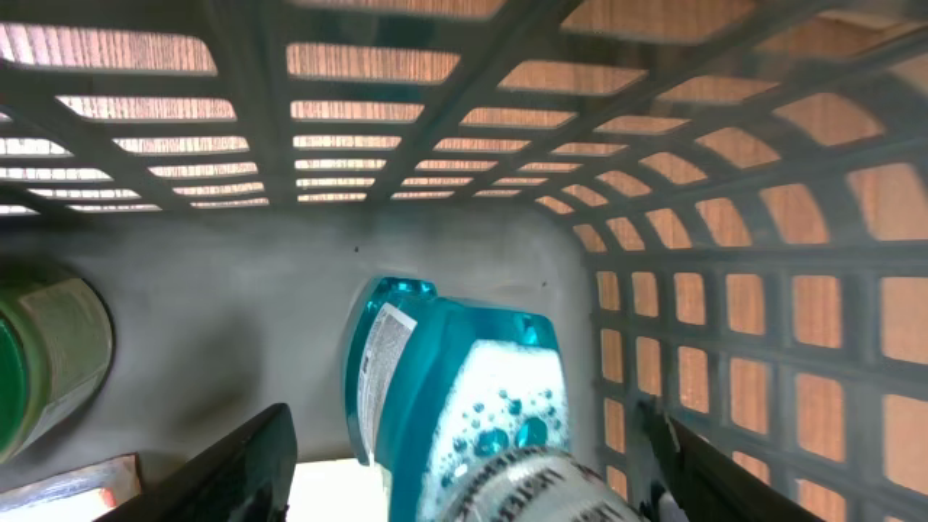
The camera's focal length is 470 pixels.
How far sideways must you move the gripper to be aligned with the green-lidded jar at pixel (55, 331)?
left 12.0 centimetres
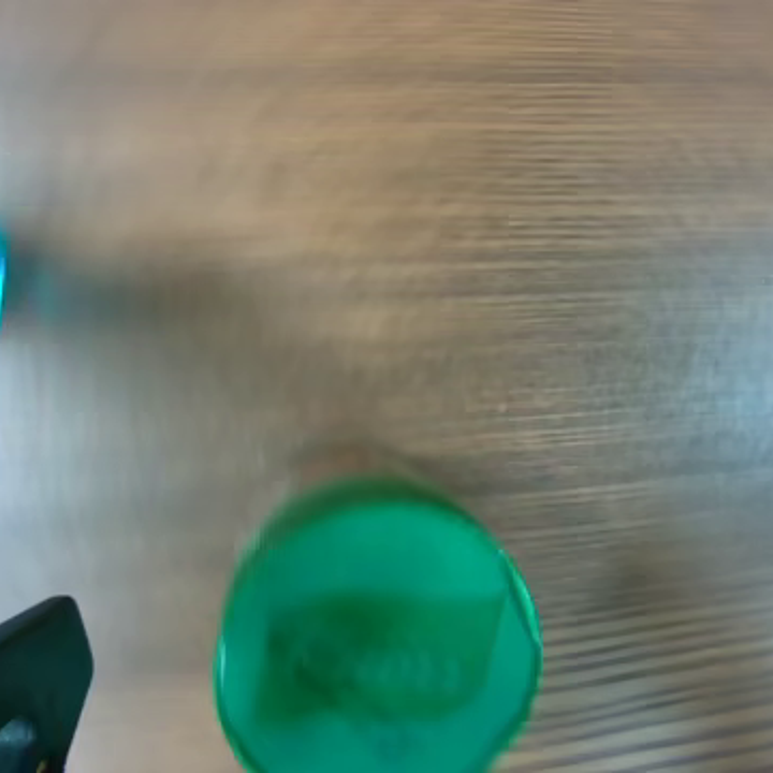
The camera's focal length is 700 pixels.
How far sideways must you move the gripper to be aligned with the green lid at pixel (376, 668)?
left 1.2 centimetres
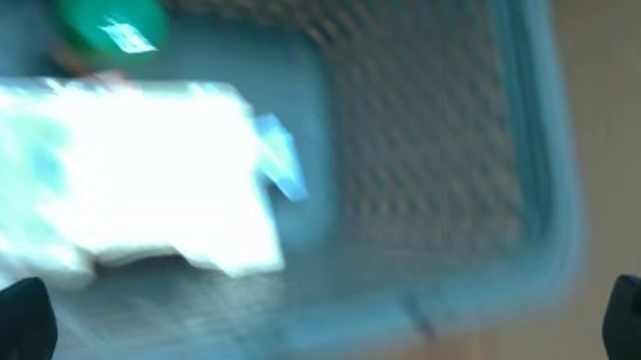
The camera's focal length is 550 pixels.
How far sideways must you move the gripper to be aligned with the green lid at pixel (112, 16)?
left 15.5 centimetres
